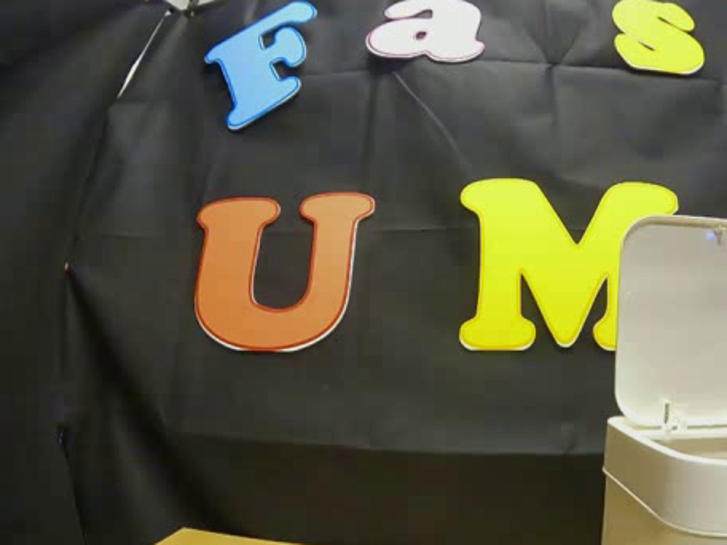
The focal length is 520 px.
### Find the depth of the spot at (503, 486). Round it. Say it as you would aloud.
Sixty-two centimetres

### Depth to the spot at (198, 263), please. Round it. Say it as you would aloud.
Eighty-one centimetres

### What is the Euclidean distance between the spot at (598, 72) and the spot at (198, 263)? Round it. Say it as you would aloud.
Seventy-seven centimetres

